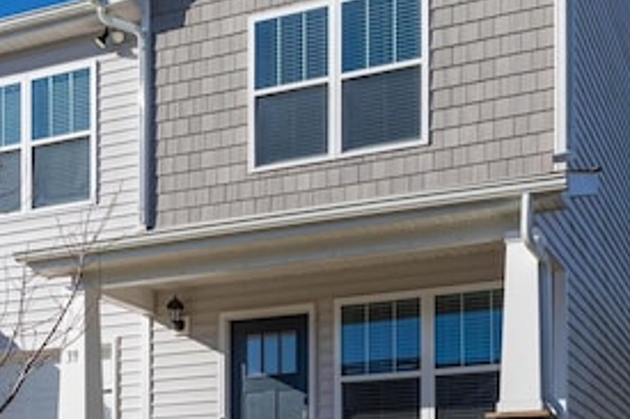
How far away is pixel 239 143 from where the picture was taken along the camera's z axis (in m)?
11.9

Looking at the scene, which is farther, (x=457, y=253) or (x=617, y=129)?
(x=617, y=129)

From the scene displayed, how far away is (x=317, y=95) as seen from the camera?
11551mm

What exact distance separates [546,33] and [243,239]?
322 centimetres

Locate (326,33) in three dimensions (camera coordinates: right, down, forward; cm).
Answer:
(11, -170, 1158)

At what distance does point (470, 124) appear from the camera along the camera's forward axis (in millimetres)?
10759

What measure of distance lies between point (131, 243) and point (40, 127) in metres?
2.78

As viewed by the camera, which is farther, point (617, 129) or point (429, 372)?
point (617, 129)

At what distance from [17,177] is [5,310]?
1.48 metres

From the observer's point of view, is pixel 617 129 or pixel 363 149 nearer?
pixel 363 149

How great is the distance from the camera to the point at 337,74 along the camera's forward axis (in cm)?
1144

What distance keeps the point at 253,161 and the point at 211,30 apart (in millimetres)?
1475

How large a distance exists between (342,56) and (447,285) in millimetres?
2386

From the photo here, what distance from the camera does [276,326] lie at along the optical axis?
39.8ft

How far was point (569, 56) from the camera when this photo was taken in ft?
34.2

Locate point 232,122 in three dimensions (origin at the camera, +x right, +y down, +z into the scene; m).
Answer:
(-0.82, -0.86, 11.95)

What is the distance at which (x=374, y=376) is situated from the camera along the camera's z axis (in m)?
11.5

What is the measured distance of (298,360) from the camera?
39.3ft

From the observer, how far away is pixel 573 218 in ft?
36.5

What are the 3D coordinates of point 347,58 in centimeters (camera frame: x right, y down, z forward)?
(30, -144, 1144)

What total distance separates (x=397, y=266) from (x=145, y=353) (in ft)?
9.73
